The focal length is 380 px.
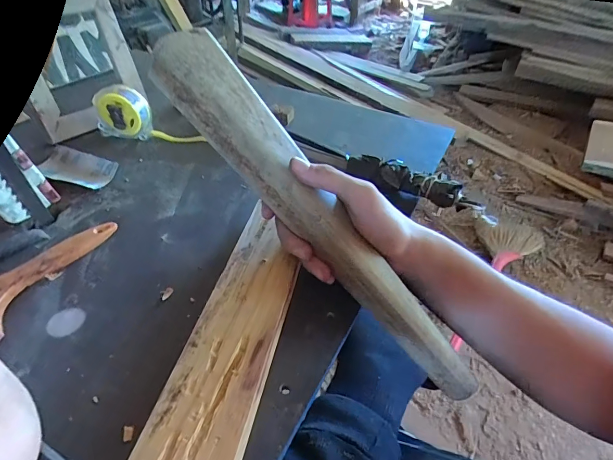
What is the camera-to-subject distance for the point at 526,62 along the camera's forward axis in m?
1.703

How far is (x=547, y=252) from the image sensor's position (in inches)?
55.59

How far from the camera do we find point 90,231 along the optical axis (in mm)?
359

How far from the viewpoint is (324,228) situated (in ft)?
0.941

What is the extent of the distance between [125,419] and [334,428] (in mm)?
203

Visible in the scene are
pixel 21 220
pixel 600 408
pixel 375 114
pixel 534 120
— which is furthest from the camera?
pixel 534 120

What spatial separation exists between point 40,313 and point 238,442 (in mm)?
204

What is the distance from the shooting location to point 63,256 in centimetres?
33.5

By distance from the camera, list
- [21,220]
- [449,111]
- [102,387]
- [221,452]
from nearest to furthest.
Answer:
[221,452] → [102,387] → [21,220] → [449,111]

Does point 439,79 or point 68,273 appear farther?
point 439,79

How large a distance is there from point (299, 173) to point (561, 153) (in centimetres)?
190.1

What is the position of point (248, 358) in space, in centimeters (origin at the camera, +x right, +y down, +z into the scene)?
(-3.9, 8.8, 25.8)

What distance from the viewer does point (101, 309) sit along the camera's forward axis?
1.012ft

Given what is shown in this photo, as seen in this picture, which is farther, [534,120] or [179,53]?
[534,120]

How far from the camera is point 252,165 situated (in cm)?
28.7

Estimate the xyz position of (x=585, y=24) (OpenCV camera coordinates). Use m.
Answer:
(0.806, -0.594, 1.089)

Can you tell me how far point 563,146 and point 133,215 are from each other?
6.652 feet

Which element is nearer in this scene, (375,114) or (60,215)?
(60,215)

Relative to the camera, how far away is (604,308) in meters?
1.229

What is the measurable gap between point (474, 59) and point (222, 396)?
84.50 inches

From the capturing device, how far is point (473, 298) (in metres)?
0.329

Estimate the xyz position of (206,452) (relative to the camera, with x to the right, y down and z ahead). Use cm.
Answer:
(-5.7, 12.7, 21.5)

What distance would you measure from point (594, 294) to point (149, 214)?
143.5cm
